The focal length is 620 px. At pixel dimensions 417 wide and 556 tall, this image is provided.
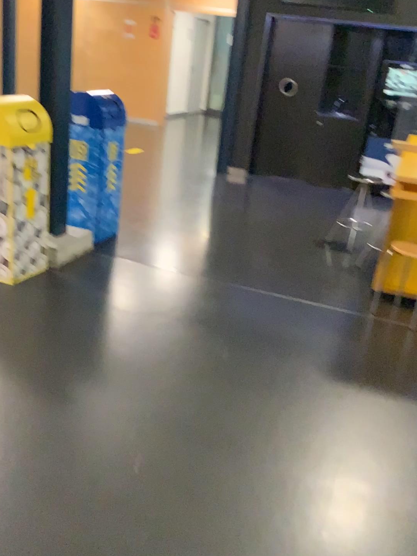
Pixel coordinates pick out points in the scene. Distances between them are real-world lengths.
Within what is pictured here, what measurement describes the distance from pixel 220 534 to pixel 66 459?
636 millimetres

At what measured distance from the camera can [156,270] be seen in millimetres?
4221

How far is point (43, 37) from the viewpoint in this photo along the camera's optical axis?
3.84 m

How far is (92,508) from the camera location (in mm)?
2022

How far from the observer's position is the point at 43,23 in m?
3.82

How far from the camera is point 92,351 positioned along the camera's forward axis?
3039mm

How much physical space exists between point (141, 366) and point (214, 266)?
1565mm

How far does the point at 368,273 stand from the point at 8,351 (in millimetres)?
2834

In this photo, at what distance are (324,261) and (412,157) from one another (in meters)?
1.38

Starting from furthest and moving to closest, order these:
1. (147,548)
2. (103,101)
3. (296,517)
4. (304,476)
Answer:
(103,101) > (304,476) > (296,517) > (147,548)

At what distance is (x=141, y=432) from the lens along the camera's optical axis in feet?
8.06

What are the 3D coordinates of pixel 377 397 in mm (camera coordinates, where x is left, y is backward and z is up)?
(-801, -2959, -570)

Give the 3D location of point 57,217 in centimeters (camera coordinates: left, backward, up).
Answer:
(101, -411, 40)

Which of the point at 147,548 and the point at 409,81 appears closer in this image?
the point at 147,548

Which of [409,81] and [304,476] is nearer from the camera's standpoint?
[304,476]

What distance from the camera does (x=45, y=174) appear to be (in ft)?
12.6

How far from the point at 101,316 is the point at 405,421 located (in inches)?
65.9

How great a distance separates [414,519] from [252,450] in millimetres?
631

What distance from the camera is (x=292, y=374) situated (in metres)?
3.08

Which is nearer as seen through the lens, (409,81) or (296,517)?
(296,517)

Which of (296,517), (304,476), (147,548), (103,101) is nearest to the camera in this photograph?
(147,548)

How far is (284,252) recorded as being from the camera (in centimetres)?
490

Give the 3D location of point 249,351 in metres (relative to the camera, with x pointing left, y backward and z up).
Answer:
(-0.21, -3.26, -0.39)
